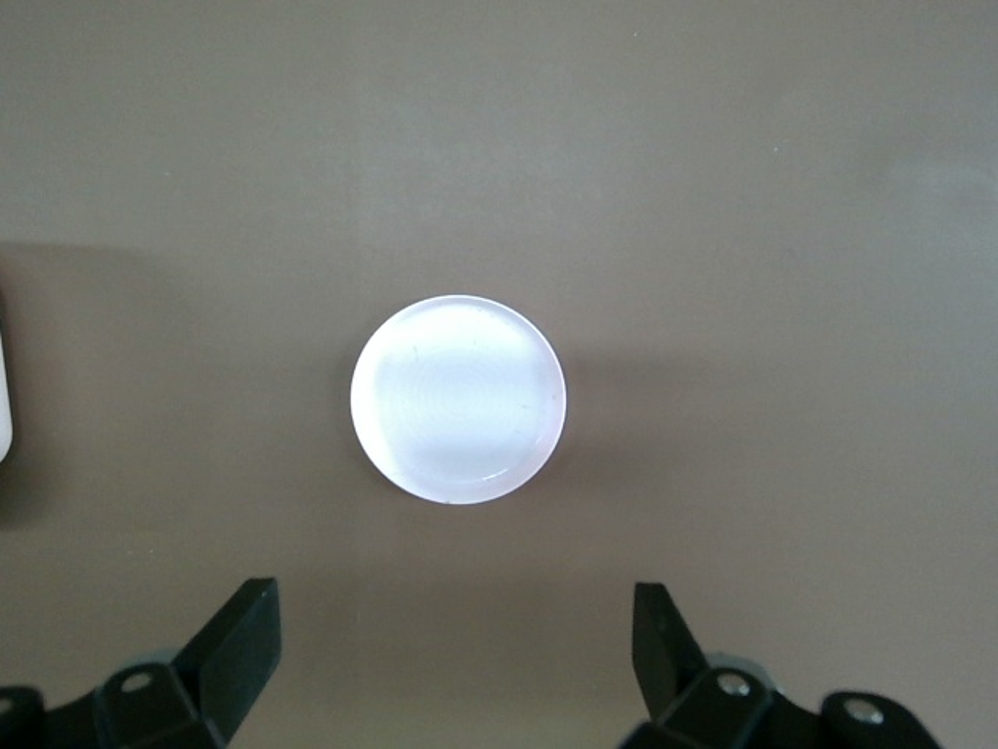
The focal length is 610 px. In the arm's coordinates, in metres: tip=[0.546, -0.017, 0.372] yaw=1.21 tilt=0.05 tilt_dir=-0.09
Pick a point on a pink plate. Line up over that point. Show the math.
Pink plate: at (457, 398)
Where the gripper would land: (480, 374)
Offset right in the picture ≈ -0.021 m
Offset up in the picture ≈ -0.022 m
Picture right, in the arm's axes = (cos(yaw), sin(yaw)) = (cos(1.21), sin(1.21)) = (0.353, 0.936)
Picture up, in the arm's axes = (-sin(yaw), cos(yaw)) = (-0.936, 0.353)
Move = offset right × picture right + offset up × picture up = -0.021 × (0.353, 0.936) + (-0.022) × (-0.936, 0.353) = (0.013, -0.027) m
New position = tip + move = (0.546, -0.017) + (0.013, -0.027) = (0.559, -0.044) m
Length of the move = √(0.013² + (-0.027)²) = 0.030 m
Lined up before moving (within 0.02 m)? 0.030 ≥ 0.02, so no
